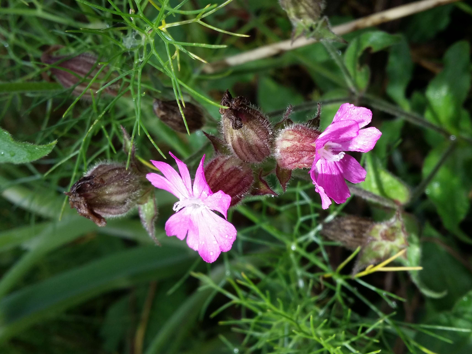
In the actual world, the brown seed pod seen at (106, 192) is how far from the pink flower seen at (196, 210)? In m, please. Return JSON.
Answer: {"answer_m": 0.018}
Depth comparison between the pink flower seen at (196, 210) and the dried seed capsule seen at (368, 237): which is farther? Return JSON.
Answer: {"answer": "dried seed capsule"}
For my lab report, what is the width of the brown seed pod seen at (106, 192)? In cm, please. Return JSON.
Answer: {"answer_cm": 1.0}
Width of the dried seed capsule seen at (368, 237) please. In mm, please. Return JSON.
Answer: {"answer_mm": 10}
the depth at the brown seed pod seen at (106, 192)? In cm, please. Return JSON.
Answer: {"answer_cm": 11.8}
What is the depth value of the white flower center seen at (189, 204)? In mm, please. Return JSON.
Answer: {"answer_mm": 112}
